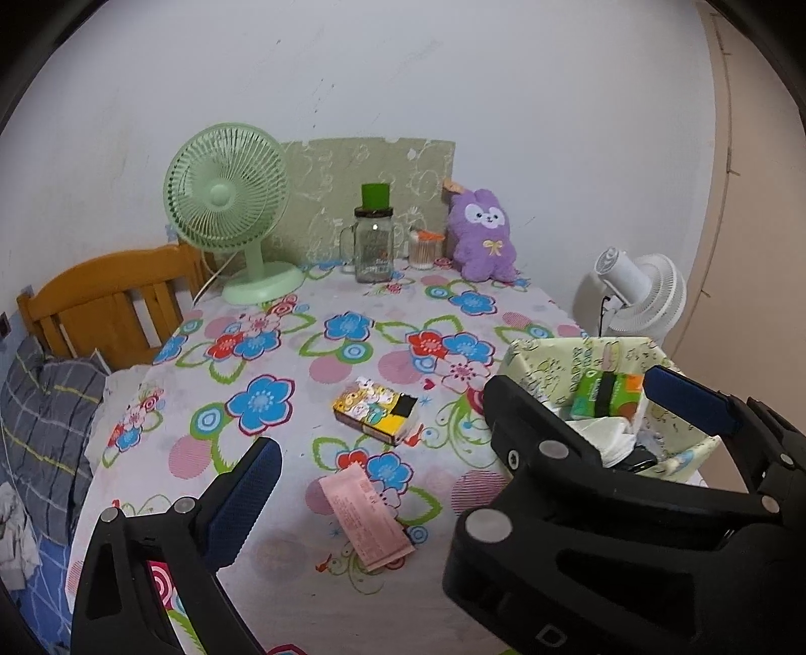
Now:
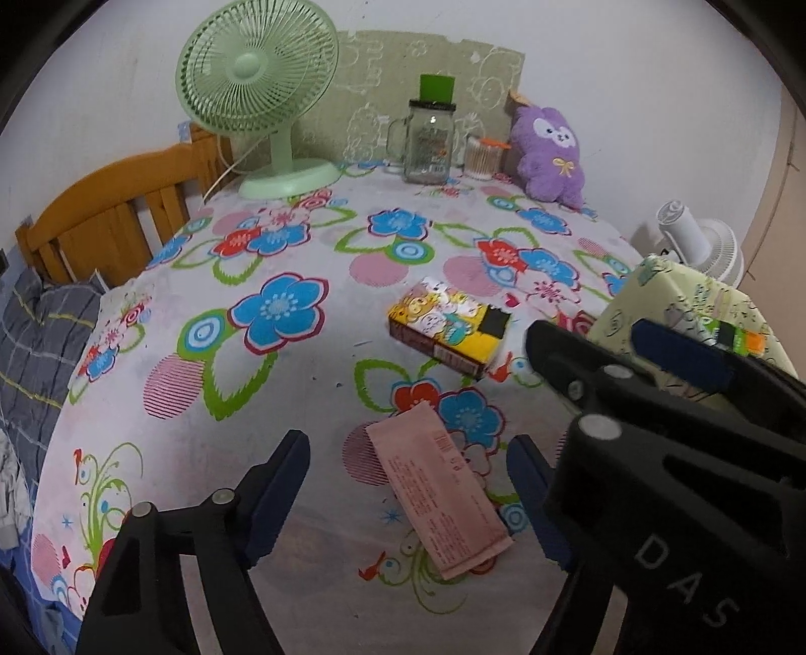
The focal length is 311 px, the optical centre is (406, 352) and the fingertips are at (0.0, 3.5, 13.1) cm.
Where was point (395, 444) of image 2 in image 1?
[336, 489]
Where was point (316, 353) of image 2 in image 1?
[287, 434]
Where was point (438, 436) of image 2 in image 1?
[362, 483]
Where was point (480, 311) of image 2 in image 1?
[394, 399]
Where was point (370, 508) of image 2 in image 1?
[322, 528]
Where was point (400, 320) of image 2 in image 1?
[340, 410]
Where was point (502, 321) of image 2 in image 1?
[410, 405]
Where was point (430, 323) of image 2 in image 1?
[359, 410]
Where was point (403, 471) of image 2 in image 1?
[340, 504]
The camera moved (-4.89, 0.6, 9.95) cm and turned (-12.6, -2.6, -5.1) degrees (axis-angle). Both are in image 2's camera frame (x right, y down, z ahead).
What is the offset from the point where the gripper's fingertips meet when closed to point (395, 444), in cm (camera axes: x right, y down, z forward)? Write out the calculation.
Same point in image 1: (336, 489)
Lens distortion: too large to triangulate
Depth ≈ 15.8 cm
Right of the camera = (x - centre x) · depth / focal length = (395 - 406) · 15.8 / 311 = -0.6 cm
Down from the camera = (y - centre y) · depth / focal length = (444 - 352) · 15.8 / 311 = 4.7 cm
Offset = (right, down, depth) - fingertips = (-0.6, 4.7, 15.8) - (0.0, 3.5, 13.1) = (-0.6, 1.2, 2.7) cm
Would closing now pinch that exact spot? no
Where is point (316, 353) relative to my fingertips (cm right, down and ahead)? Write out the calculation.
Same point in image 1: (287, 434)
Lens distortion: too large to triangulate
Depth ≈ 20.7 cm
Right of the camera ≈ -6.2 cm
Down from the camera ≈ 0.1 cm
Offset = (right, down, depth) - fingertips = (-6.2, 0.1, 20.7) - (0.0, 3.5, 13.1) = (-6.2, -3.4, 7.6) cm
Would closing now pinch that exact spot? no
